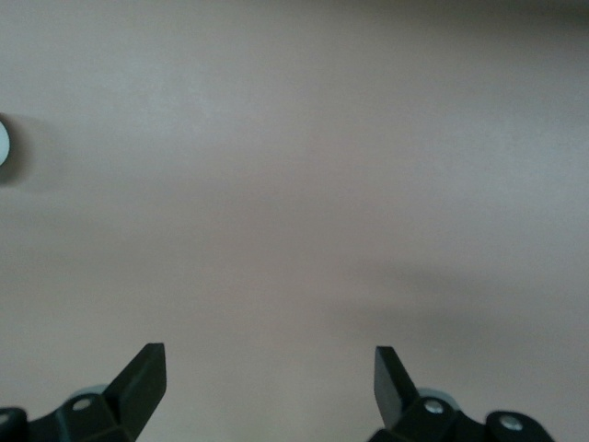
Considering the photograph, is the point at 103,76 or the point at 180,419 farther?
the point at 180,419

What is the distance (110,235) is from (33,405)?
1.166ft

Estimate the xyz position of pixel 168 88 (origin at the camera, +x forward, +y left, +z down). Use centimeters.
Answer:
(54.8, 19.8, -20.7)

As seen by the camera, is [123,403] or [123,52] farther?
[123,52]

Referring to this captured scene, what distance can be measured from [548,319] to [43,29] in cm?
92.7

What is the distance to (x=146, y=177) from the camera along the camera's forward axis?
0.570 meters

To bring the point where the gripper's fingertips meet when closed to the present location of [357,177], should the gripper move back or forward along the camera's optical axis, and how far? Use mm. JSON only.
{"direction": "forward", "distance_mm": 395}

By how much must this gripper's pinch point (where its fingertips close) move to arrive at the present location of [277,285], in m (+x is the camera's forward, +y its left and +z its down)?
(0.426, 0.021, 0.045)

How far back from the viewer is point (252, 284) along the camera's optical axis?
1.939ft

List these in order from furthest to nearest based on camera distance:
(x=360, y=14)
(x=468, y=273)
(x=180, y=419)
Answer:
1. (x=180, y=419)
2. (x=468, y=273)
3. (x=360, y=14)

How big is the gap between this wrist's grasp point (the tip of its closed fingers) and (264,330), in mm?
457

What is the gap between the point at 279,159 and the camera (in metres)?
0.558

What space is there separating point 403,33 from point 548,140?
277 millimetres

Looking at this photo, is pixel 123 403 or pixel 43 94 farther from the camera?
pixel 43 94

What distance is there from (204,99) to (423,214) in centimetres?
38.7

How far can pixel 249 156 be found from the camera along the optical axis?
558 millimetres

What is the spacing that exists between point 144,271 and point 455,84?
0.577 metres

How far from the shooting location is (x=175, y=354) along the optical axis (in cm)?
61.5

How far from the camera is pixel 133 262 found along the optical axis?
0.593 m

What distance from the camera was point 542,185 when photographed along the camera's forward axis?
55.2 centimetres

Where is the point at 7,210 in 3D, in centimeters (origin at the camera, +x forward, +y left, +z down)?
(58.5, 47.9, -2.0)

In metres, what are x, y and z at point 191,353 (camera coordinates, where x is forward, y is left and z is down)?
(0.613, 0.181, 0.226)

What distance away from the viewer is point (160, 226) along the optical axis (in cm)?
58.2

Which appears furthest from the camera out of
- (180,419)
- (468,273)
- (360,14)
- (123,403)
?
(180,419)

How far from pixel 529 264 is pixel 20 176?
33.08 inches

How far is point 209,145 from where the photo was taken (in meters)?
0.558

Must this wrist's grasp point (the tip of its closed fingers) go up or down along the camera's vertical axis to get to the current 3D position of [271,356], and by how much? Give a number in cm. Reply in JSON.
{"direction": "down", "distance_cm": 17.1}
